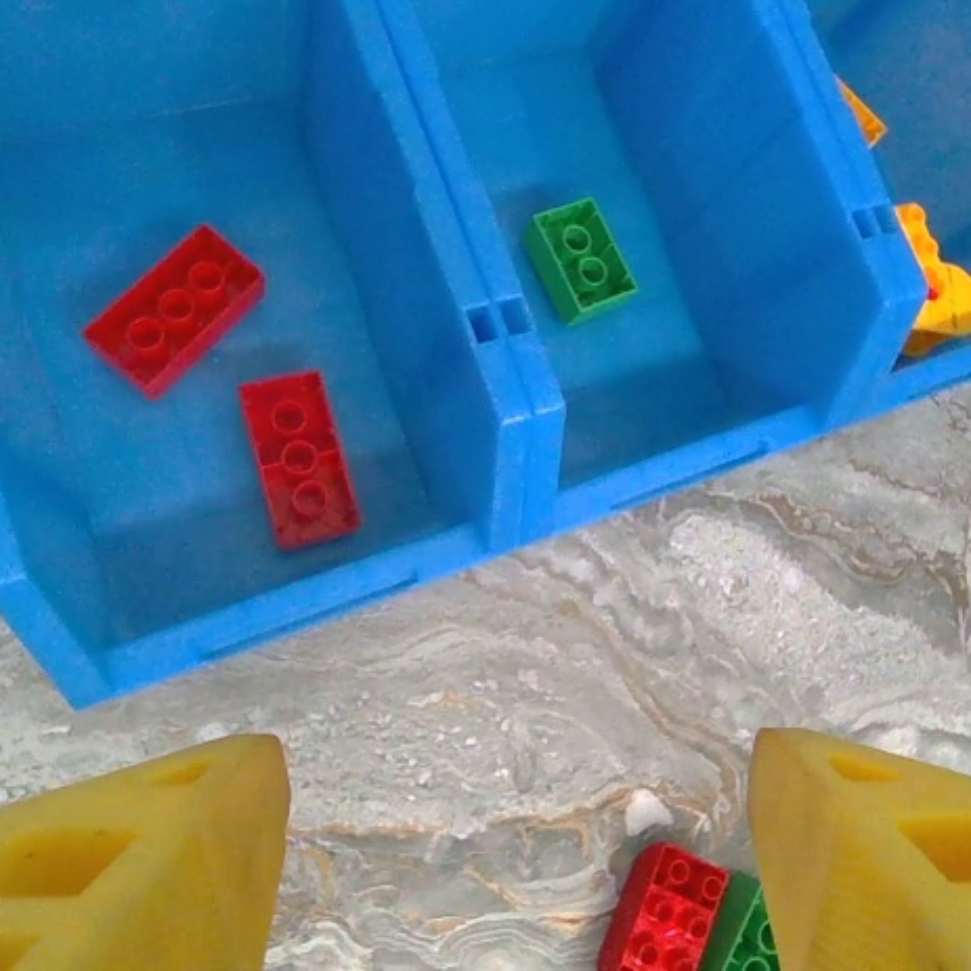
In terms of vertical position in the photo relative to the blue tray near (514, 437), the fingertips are further down.
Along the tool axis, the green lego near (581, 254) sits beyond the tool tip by 12 inches.
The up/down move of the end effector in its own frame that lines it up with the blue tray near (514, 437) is 1 inch down.
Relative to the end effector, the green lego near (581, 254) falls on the right.
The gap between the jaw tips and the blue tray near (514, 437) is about 6 inches.
